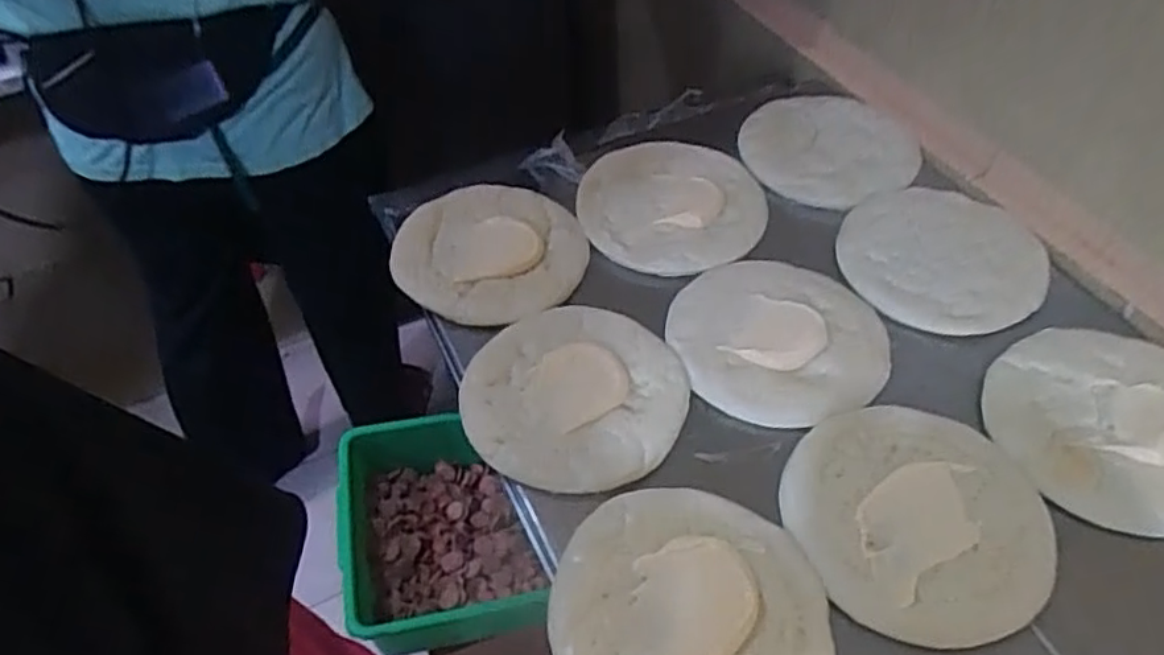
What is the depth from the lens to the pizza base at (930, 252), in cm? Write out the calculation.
Edges: (839, 228), (1046, 296)
Physical span across the line of sight ≈ 22.2 cm
Span in the image = √((1046 − 839)² + (296 − 228)²) = 218 px
Focal length ≈ 800 px
Depth = focal length × physical span / span in the image = 800 × 22.2 / 218 = 81.5 cm
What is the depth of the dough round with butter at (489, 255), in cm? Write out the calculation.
Edges: (389, 255), (589, 255)
Physical span across the line of sight ≈ 21.3 cm
Span in the image = 589 − 389 = 200 px
Depth = focal length × physical span / span in the image = 800 × 21.3 / 200 = 85.2 cm
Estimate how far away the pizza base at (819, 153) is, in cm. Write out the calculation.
Edges: (738, 153), (921, 153)
Physical span across the line of sight ≈ 21.6 cm
Span in the image = 921 − 738 = 183 px
Depth = focal length × physical span / span in the image = 800 × 21.6 / 183 = 94.4 cm
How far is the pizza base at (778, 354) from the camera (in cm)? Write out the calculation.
Edges: (665, 340), (891, 340)
Physical span across the line of sight ≈ 21.2 cm
Span in the image = 891 − 665 = 226 px
Depth = focal length × physical span / span in the image = 800 × 21.2 / 226 = 75.0 cm
